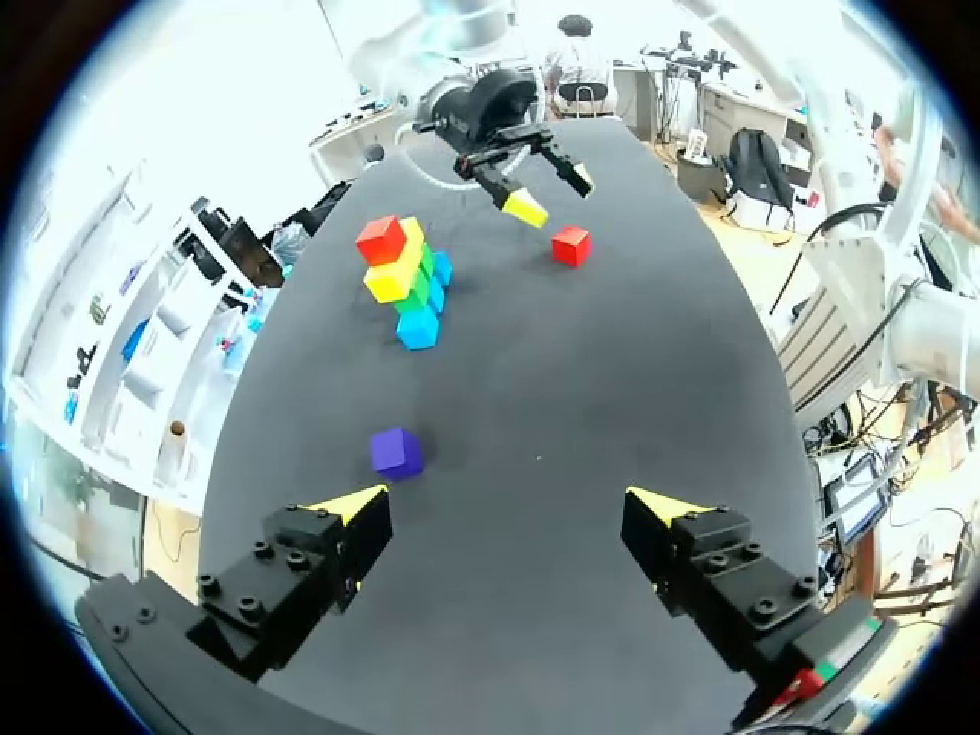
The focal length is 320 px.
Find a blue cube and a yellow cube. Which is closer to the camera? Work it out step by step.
Blue cube: at (417, 329), depth ≈ 29.3 cm
Yellow cube: at (389, 282), depth ≈ 25.2 cm
Depths: 25.2 < 29.3
Answer: yellow cube
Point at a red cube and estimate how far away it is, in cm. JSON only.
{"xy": [383, 238], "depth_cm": 23.0}
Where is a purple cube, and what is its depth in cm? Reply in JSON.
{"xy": [395, 452], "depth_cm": 22.9}
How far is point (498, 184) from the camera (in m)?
0.268
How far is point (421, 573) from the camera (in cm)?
20.5
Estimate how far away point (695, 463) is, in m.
0.205
